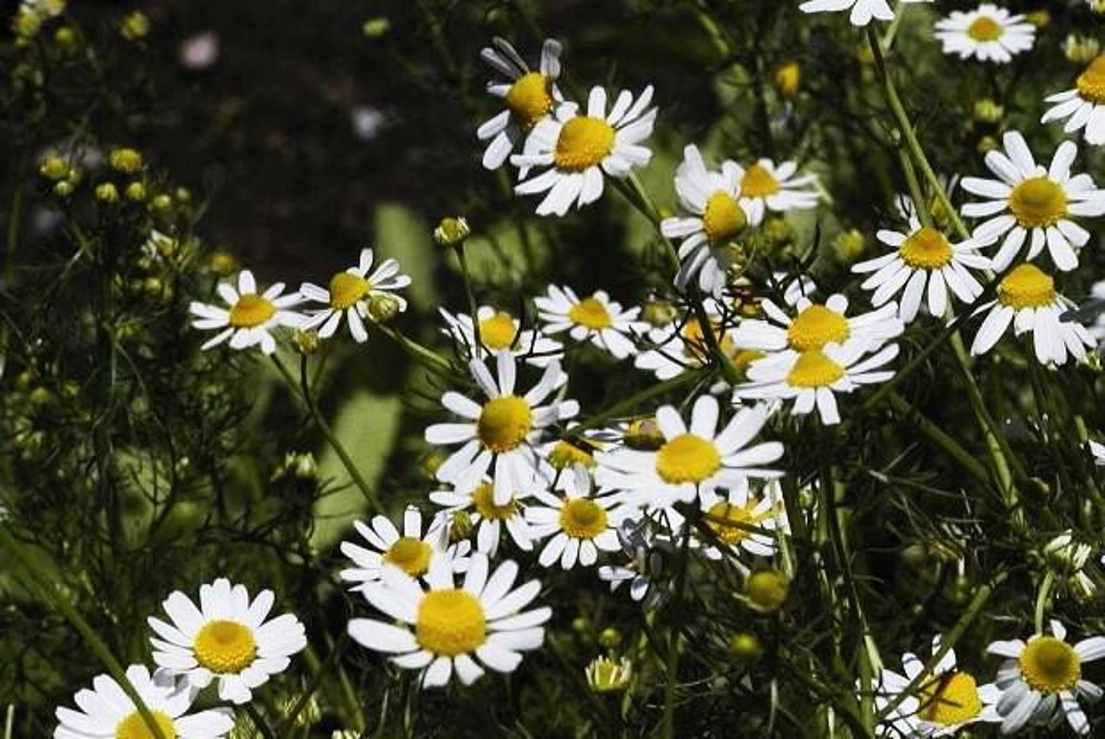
The longest visible dimension of the white daisy flower at pixel x=453, y=622 is twenty-three millimetres.
